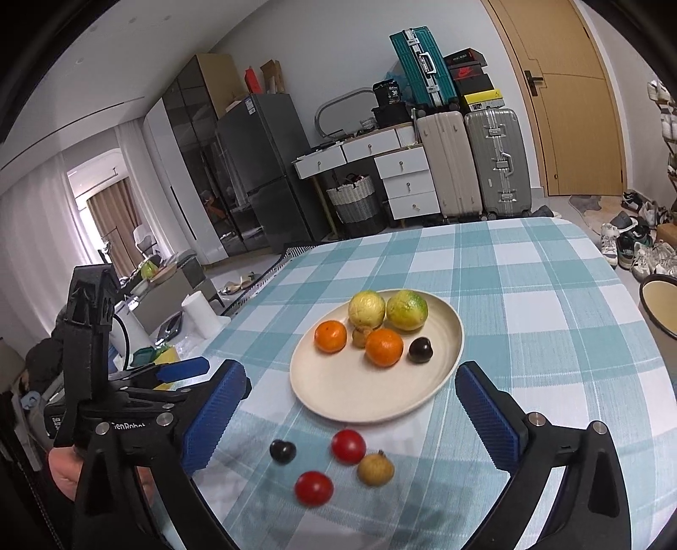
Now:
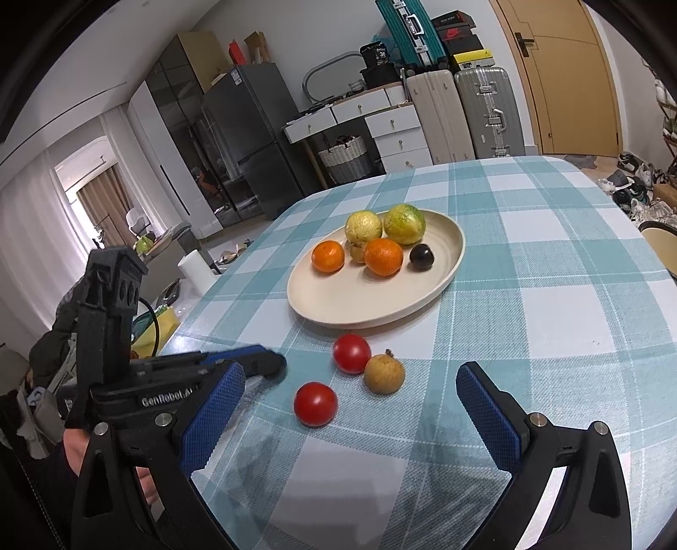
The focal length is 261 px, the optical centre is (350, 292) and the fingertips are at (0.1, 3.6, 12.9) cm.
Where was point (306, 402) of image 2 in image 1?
[305, 488]
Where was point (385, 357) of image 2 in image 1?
[378, 458]
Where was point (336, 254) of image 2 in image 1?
[338, 337]
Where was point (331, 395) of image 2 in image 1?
[328, 484]
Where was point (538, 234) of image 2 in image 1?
[538, 323]
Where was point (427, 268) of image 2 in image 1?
[426, 361]
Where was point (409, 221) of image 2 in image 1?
[412, 311]
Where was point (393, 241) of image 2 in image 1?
[394, 332]
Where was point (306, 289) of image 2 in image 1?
[307, 371]
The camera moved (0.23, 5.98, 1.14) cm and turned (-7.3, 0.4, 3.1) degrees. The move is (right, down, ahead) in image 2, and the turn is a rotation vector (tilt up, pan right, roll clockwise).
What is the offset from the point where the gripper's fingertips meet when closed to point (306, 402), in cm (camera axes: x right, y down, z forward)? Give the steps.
Same point in image 1: (305, 488)
Lens distortion: too large to triangulate
Depth by eye ≈ 16.7 cm
Right of the camera ≈ -3.1 cm
Down from the camera ≈ 7.6 cm
Offset = (right, down, depth) - fingertips = (-3.1, 7.6, 16.7) - (0.1, 3.6, 12.9) = (-3.2, 4.0, 3.8) cm
Would the fingertips close on that exact spot? no
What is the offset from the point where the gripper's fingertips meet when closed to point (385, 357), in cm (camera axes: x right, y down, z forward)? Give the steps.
Same point in image 1: (378, 458)
Lens distortion: too large to triangulate
Depth by eye ≈ 17.4 cm
Right of the camera = (x - centre x) × depth / focal length = (385 - 350) × 17.4 / 261 = 2.3 cm
Down from the camera = (y - centre y) × depth / focal length = (357 - 292) × 17.4 / 261 = 4.3 cm
Offset = (right, down, depth) - fingertips = (2.3, 4.3, 17.4) - (0.1, 3.6, 12.9) = (2.2, 0.7, 4.5) cm
Would the fingertips close on that exact spot? no
